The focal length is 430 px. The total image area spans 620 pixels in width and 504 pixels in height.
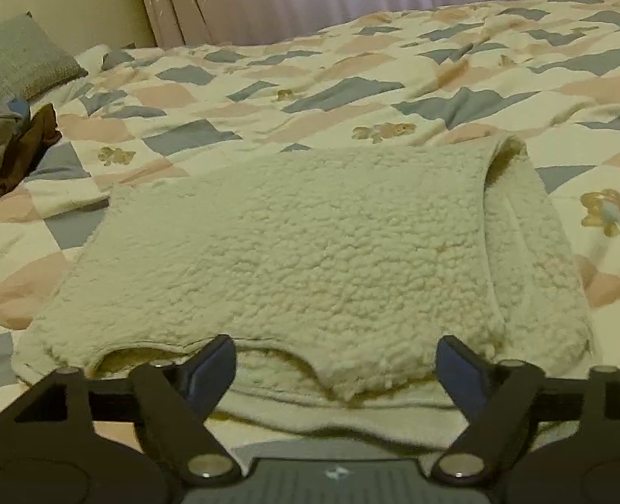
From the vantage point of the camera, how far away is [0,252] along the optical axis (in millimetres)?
513

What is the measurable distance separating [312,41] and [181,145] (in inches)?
26.80

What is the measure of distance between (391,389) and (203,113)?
713mm

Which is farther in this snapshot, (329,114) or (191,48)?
(191,48)

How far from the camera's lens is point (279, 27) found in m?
1.865

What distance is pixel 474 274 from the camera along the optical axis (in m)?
0.252

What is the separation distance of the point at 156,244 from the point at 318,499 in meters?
0.354

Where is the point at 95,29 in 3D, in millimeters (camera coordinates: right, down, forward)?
(-1013, -1014, 1614)

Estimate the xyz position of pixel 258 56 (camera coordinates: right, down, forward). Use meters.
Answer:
(-0.160, -0.577, 1.180)

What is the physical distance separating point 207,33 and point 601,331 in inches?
86.67

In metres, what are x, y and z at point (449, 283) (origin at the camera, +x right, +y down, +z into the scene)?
(0.085, 0.019, 0.253)

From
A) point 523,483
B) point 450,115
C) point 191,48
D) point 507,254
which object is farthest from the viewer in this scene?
point 191,48

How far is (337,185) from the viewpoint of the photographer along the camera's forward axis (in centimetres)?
34.4

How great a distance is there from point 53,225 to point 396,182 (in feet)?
1.619

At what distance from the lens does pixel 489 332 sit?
0.726ft

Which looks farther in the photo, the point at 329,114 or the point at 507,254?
the point at 329,114

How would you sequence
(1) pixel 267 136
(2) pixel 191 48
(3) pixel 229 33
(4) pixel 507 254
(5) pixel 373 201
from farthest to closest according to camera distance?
1. (3) pixel 229 33
2. (2) pixel 191 48
3. (1) pixel 267 136
4. (5) pixel 373 201
5. (4) pixel 507 254

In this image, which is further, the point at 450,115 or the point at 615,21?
the point at 615,21

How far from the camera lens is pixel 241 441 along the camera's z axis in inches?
8.31

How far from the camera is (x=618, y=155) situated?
0.321m

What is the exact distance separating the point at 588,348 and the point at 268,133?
57.7 cm

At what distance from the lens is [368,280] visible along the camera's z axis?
0.869ft

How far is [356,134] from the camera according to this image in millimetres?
530
